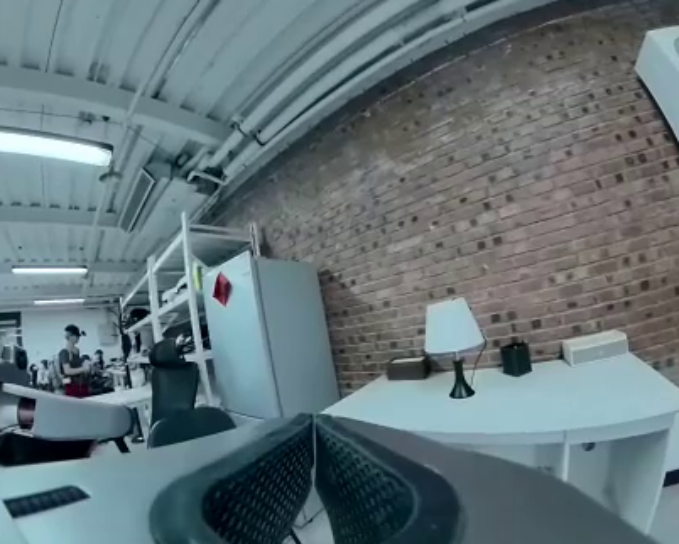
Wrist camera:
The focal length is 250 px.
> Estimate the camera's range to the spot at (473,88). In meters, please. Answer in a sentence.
The picture puts the spot at (473,88) at a depth of 1.19 meters.
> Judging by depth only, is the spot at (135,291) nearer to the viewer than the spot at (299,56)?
no
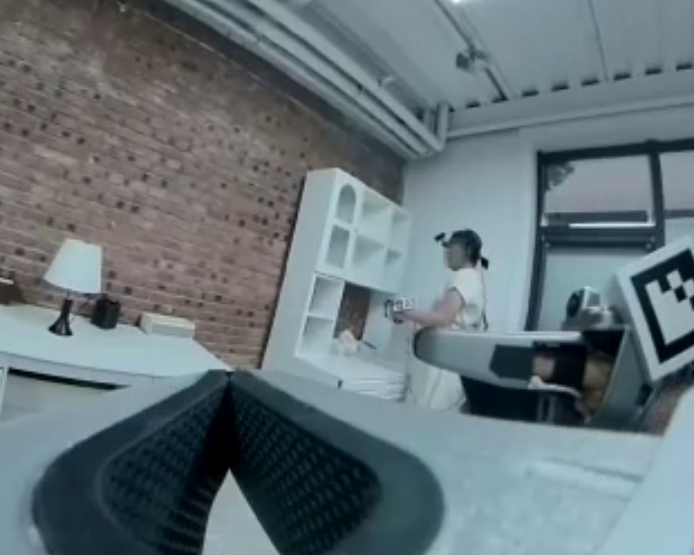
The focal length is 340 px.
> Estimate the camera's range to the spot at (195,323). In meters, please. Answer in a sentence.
The picture puts the spot at (195,323) at a depth of 1.80 meters.
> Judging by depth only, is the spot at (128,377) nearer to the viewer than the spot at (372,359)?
yes
